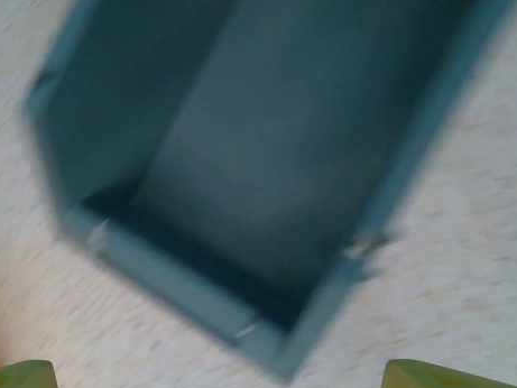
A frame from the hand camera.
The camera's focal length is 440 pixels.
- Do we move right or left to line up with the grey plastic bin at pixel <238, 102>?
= right
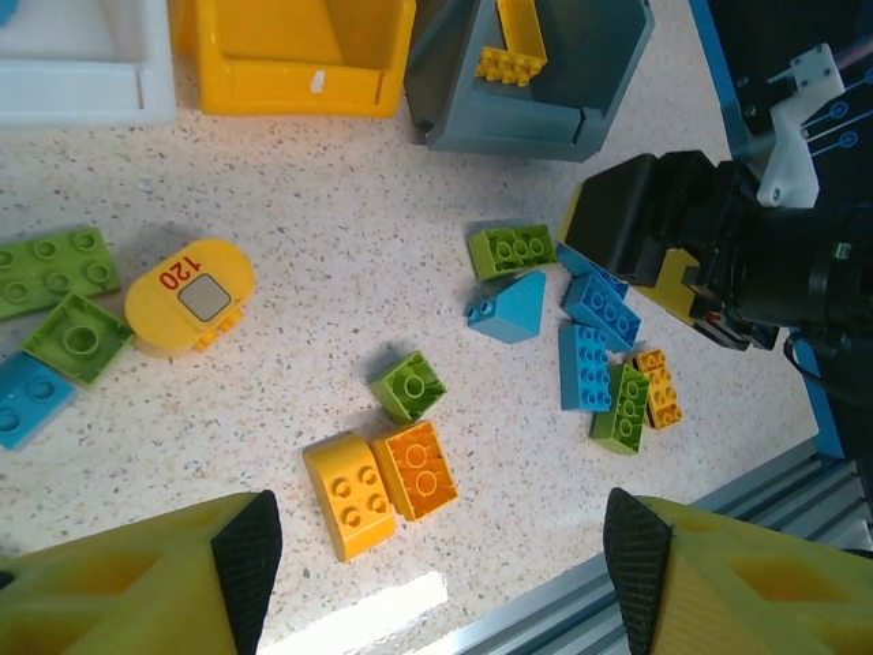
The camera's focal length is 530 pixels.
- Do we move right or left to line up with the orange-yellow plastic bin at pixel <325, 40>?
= left
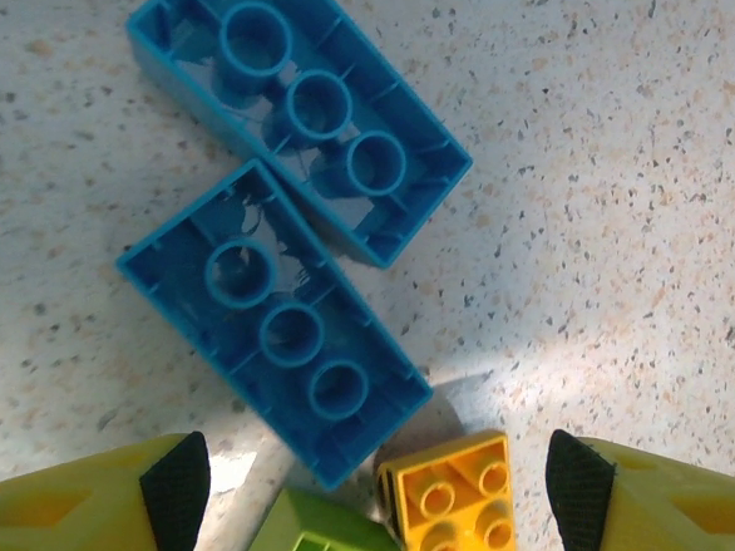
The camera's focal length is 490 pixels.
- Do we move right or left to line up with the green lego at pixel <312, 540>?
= left
